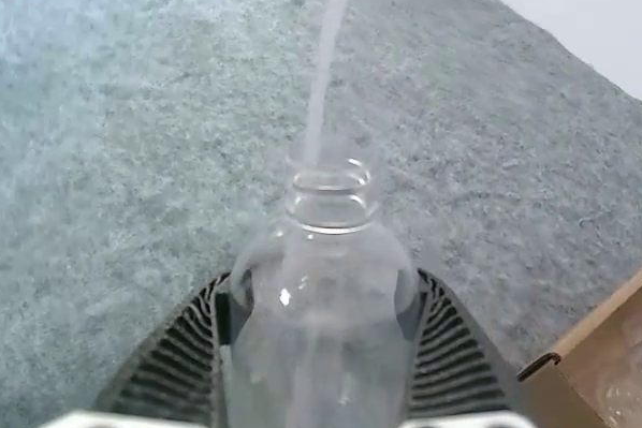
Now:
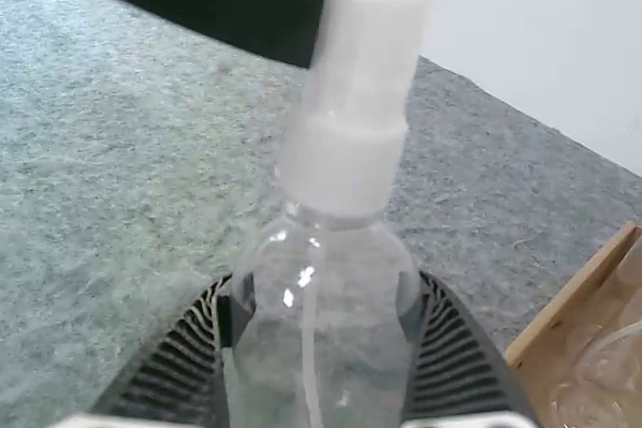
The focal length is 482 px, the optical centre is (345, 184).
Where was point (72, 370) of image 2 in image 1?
[149, 293]
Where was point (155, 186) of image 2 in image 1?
[227, 120]
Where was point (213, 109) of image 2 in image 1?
[285, 44]
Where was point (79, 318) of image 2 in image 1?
[156, 244]
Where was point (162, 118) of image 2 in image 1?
[235, 49]
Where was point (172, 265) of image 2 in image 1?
[241, 203]
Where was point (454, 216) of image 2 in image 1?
[521, 183]
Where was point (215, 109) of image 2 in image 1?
[287, 44]
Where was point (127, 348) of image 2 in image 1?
[200, 277]
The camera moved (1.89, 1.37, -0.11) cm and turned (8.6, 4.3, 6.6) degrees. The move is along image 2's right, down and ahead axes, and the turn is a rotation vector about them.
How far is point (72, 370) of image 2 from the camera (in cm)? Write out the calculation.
Match in image 1: (149, 293)
Lens distortion: small
With the camera's turn undone = (149, 293) rotated by (-8.6, -4.3, -6.6) degrees = (114, 404)
Parallax in x = 114 - 72 = 42 px
Pixels from centre = 114 - 345 = -231 px
Depth = (focal length · move right - pixels from centre · move ahead) / parallax = (482 · 1.89 - (-231) · (-0.11)) / 42 = (910.98 - 25.41) / 42 = 885.57 / 42 = 21.1 cm
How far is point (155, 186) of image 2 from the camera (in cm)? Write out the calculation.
Match in image 1: (227, 120)
Lens distortion: small
With the camera's turn undone = (227, 120) rotated by (-8.6, -4.3, -6.6) degrees = (186, 208)
Parallax in x = 186 - 155 = 31 px
Pixels from centre = 186 - 345 = -159 px
Depth = (focal length · move right - pixels from centre · move ahead) / parallax = (482 · 1.89 - (-159) · (-0.11)) / 31 = (910.98 - 17.49) / 31 = 893.49 / 31 = 28.8 cm
